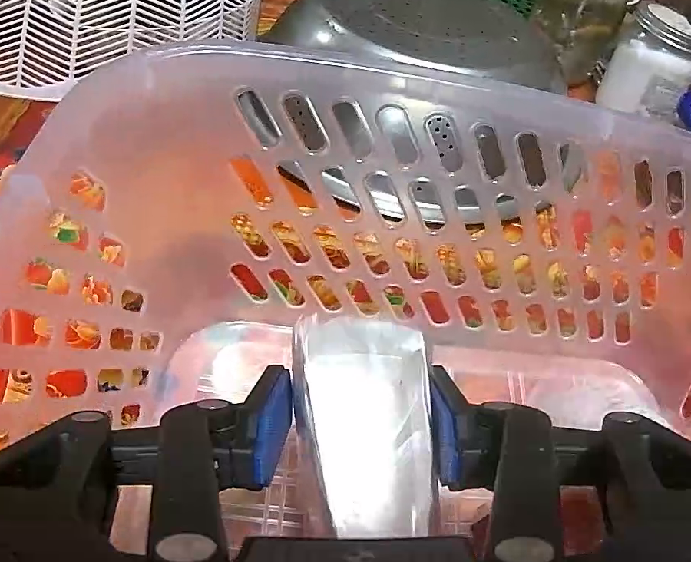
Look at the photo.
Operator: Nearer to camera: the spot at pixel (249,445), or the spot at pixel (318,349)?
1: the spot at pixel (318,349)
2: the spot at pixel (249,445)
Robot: 2
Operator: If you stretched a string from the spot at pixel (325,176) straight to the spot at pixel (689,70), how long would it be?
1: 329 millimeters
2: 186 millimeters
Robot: 1
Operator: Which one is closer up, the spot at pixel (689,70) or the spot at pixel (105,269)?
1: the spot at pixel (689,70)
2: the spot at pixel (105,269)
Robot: 2
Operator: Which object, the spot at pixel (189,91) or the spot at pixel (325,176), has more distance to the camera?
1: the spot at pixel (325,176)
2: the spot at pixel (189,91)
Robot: 1
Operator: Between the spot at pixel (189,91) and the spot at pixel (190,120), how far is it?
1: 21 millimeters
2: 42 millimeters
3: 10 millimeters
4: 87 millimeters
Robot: 3
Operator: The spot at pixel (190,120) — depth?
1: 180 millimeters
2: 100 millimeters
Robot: 1
